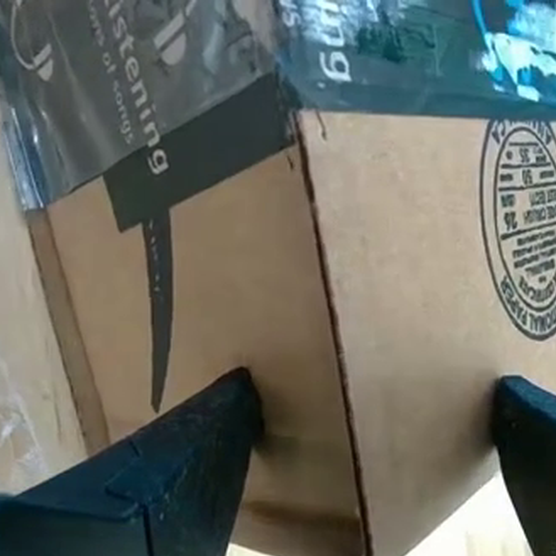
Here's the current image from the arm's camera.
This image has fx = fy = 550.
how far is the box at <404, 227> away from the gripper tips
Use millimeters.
around 38 mm
